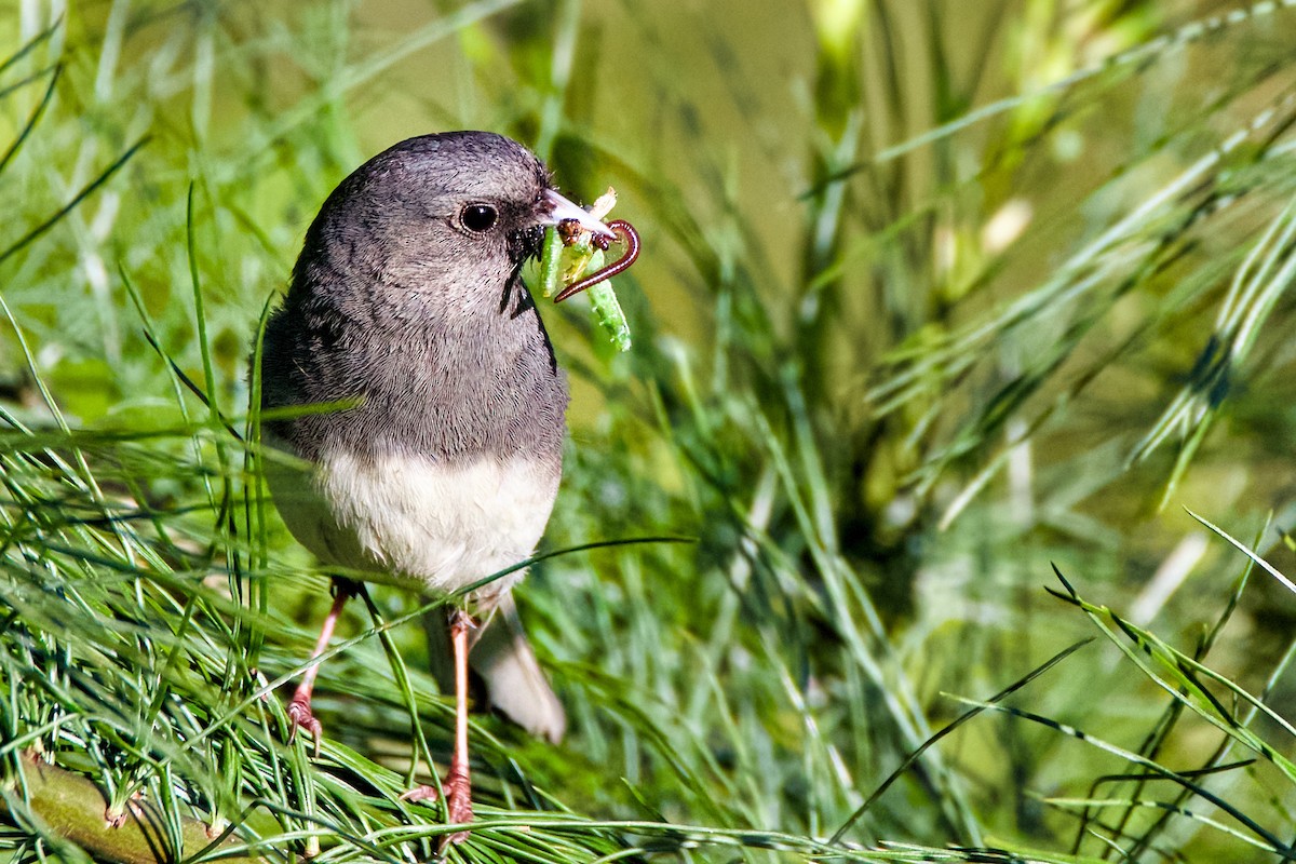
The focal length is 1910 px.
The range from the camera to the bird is 0.39 m.
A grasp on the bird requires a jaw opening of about 0.06 m.
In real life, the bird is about 0.14 m long.
